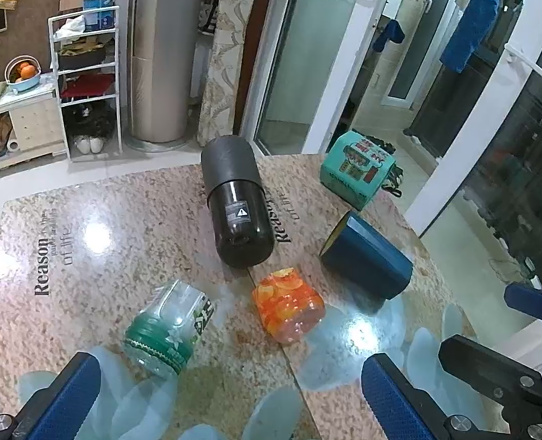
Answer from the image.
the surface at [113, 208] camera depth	38.8 cm
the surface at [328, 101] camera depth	114.3 cm
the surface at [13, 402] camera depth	19.0 cm
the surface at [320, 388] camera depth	29.7 cm
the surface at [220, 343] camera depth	30.4 cm
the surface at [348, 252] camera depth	36.7 cm
